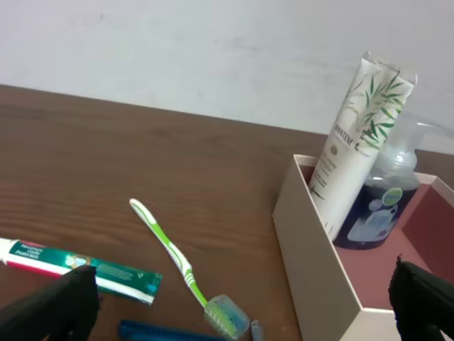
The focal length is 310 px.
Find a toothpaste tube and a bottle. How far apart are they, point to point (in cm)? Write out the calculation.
Toothpaste tube: pixel (126, 280), depth ≈ 25.9 cm
Bottle: pixel (382, 85), depth ≈ 25.2 cm
Gap across the image ≈ 26.9 cm
Depth gap = 25.9 - 25.2 = 0.7 cm
Distance = sqrt(gap across the image^2 + depth gap^2) = sqrt(26.9^2 + 0.7^2) = 26.9 cm
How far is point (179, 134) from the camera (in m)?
0.523
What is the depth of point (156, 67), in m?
0.551
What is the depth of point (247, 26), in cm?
52.8
